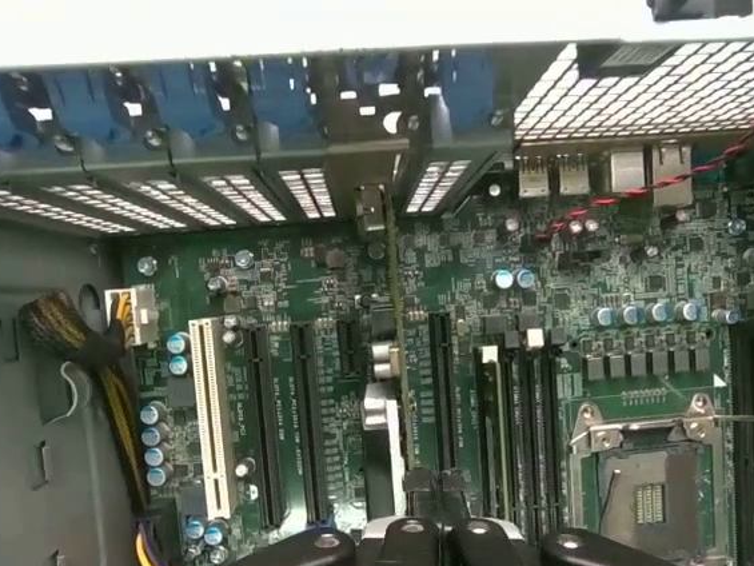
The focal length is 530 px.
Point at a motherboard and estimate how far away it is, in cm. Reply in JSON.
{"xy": [523, 346], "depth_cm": 23.2}
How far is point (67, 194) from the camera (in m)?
0.144
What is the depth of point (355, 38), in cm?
8.4
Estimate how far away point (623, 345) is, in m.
0.246
